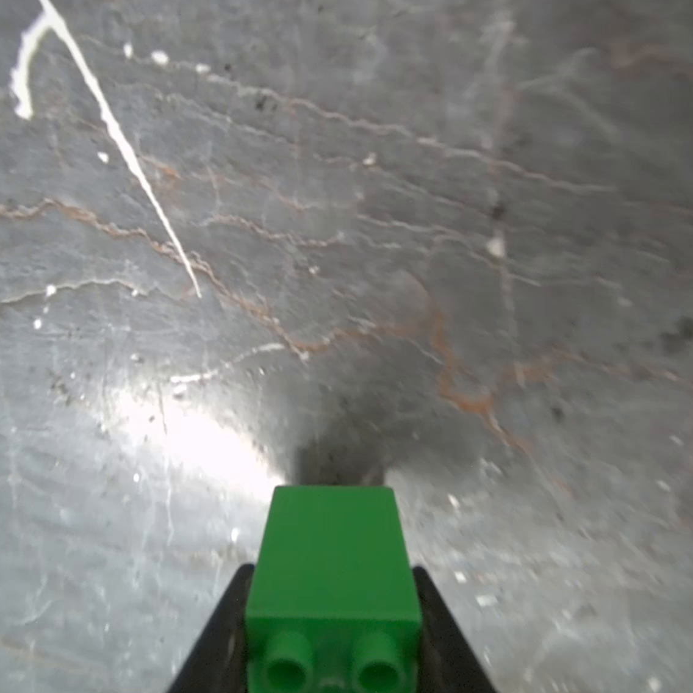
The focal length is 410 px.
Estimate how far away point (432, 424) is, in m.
0.115
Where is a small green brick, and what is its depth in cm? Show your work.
Location: (334, 611)
Opposite edges: (247, 601), (418, 601)
Size in pixels = 418 - 247 = 171 px
Real size ≈ 3.2 cm
Depth = focal length × real size / size in pixels = 410 × 3.2 / 171 = 7.7 cm
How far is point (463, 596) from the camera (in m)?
0.129
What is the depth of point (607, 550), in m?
0.124
